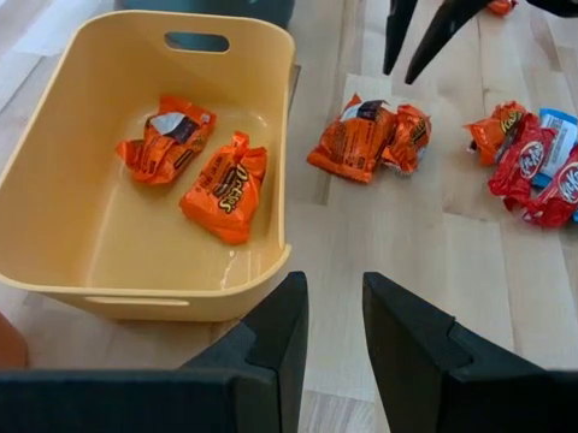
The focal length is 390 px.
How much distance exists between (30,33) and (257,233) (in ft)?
1.016

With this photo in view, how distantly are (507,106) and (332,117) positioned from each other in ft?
0.505

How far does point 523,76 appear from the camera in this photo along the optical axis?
1.265 feet

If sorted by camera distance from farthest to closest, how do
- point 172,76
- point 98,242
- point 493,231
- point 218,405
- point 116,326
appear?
1. point 172,76
2. point 493,231
3. point 98,242
4. point 116,326
5. point 218,405

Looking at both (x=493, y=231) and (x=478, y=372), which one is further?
(x=493, y=231)

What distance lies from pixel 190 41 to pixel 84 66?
7.8 cm

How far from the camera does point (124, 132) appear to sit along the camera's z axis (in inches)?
11.98

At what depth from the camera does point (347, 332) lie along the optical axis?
0.241m

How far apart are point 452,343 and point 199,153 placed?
10.48 inches

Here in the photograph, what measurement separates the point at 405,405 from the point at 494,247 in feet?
0.785

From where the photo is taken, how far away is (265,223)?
27.3 cm

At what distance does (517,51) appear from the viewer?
1.340 feet

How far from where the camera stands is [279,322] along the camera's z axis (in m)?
0.074

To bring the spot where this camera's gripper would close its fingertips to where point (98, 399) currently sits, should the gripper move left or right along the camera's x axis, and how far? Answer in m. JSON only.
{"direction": "left", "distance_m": 0.031}

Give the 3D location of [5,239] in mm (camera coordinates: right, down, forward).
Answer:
(-135, 11, 188)

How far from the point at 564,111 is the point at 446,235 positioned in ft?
0.664

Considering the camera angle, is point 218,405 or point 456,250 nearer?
point 218,405

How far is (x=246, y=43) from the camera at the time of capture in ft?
0.929

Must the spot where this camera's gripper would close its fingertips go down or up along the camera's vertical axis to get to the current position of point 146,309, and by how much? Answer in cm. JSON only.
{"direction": "down", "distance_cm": 2.6}

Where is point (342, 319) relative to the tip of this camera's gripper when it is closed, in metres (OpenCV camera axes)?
(0.020, 0.045, 0.136)

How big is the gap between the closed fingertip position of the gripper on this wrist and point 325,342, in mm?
140

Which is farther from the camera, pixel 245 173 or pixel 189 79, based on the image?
pixel 189 79

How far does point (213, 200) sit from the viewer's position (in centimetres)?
25.8

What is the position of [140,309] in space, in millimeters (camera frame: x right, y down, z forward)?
(-74, 47, 196)

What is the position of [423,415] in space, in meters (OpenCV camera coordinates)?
(0.023, 0.035, 0.067)

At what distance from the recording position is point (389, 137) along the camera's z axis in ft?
1.018

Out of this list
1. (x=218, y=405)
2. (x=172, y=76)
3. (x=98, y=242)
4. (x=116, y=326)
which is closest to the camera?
(x=218, y=405)
